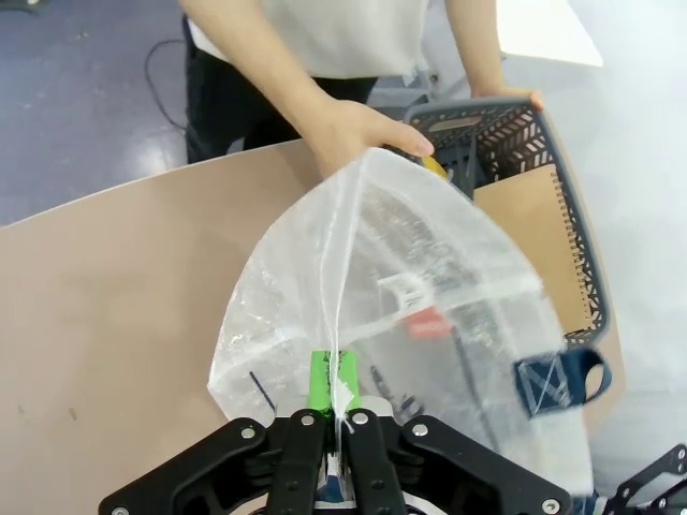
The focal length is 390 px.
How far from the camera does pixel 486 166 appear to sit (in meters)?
0.499

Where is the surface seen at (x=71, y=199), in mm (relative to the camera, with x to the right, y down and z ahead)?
(-879, -248, 981)

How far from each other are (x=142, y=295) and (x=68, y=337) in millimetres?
85

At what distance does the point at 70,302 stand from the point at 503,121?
0.523 metres

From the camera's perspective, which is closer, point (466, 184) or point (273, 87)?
point (273, 87)

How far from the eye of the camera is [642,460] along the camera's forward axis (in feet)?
3.944

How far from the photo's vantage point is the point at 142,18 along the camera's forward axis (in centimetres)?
111.6

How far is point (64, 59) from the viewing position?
0.980 metres

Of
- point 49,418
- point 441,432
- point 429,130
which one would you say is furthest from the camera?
point 429,130

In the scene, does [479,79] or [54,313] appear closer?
[54,313]

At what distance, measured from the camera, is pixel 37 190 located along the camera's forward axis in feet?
3.055

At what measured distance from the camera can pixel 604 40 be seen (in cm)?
82.2

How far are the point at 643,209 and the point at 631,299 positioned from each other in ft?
1.056

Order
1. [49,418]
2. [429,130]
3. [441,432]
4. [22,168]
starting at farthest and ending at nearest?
[22,168]
[429,130]
[49,418]
[441,432]

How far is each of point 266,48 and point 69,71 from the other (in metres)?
1.298

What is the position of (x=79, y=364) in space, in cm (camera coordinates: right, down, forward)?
(-25.0, 8.0, 29.1)

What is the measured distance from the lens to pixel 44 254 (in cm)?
28.8

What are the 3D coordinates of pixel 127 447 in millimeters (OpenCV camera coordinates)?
(-209, 159, 297)

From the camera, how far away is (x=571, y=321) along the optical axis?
1.466ft

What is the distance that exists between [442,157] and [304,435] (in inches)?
17.19

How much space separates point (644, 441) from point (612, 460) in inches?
9.01

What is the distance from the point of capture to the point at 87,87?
1.018 m

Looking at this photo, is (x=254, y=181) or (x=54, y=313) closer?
(x=54, y=313)
